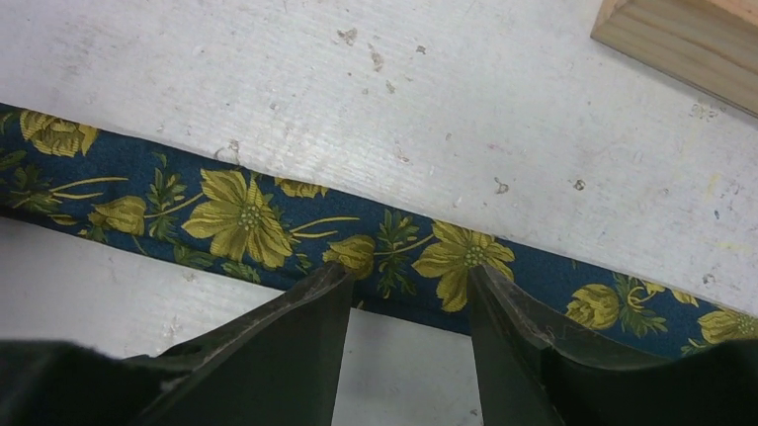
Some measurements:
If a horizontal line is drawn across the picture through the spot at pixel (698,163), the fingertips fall below it.
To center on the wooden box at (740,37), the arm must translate right.
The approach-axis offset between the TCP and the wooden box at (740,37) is 8 centimetres.
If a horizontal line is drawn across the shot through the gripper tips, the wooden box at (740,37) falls above it.
